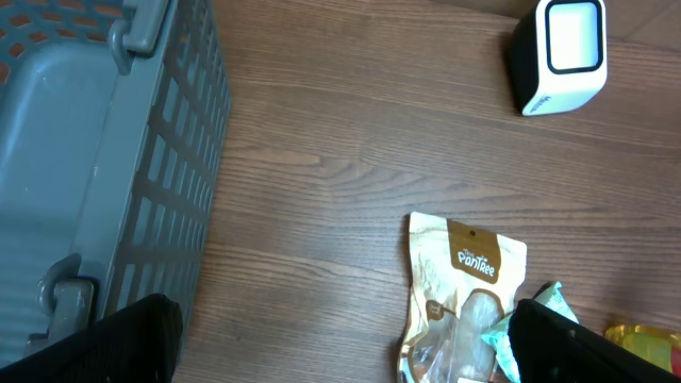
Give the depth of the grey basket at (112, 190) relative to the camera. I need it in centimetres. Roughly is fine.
15

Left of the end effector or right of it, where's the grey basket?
left

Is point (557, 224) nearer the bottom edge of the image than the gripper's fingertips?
no

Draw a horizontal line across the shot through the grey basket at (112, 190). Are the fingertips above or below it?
below

